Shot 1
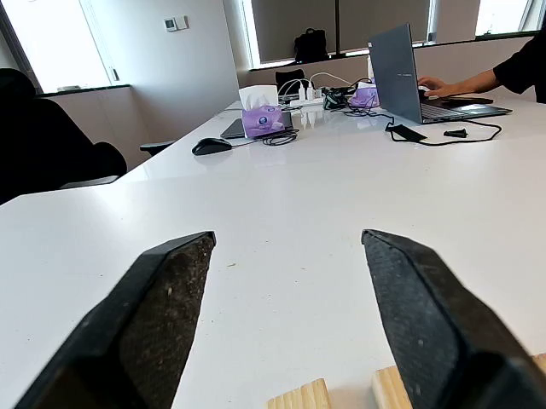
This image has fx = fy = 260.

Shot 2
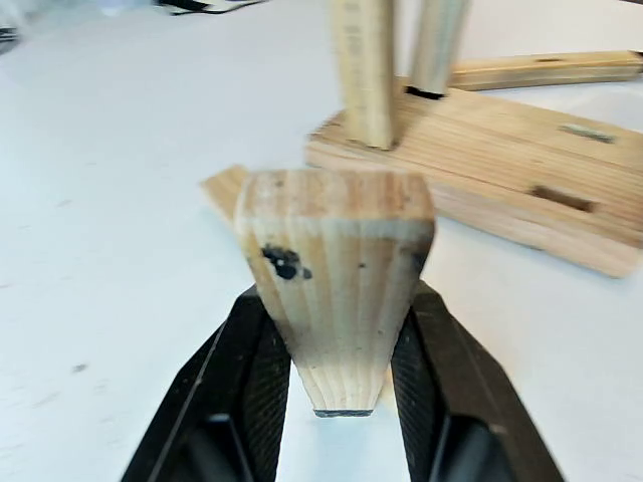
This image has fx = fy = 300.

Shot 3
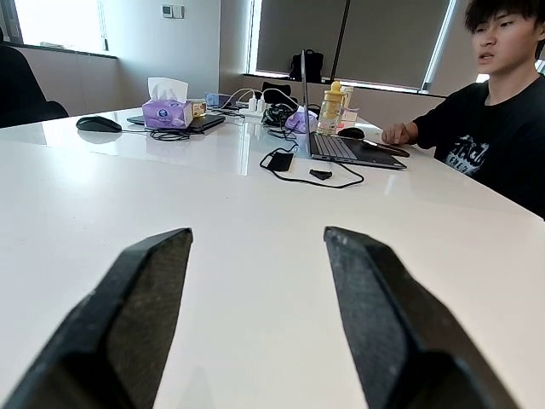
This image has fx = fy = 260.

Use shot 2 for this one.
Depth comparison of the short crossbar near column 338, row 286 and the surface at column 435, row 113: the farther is the surface at column 435, row 113.
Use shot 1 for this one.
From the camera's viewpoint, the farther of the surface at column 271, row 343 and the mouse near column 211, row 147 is the mouse near column 211, row 147.
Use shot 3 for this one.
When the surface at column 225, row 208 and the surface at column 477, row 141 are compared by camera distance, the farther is the surface at column 477, row 141.
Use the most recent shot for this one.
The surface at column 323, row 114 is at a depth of 93.1cm.
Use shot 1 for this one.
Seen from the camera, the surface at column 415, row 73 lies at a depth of 60.4cm.
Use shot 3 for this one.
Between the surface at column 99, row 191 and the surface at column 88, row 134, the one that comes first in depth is the surface at column 99, row 191.
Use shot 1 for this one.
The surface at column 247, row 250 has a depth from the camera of 30.4cm.
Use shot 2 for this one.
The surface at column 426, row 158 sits 23.0cm from the camera.
